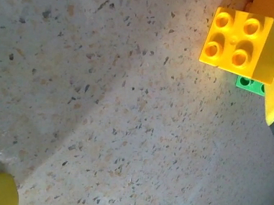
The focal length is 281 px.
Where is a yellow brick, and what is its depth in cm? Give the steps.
Location: (243, 47)
Endpoints: (235, 73), (256, 13)
Apparent span = sqrt((256 - 235)**2 + (73 - 13)**2) = 64 px
Physical span ~ 3.1 cm
Distance from the camera = focal length * physical span / apparent span = 281 * 3.1 / 64 = 13.6 cm
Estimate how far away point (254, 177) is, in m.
0.375
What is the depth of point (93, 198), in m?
0.132
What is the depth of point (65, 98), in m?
0.100
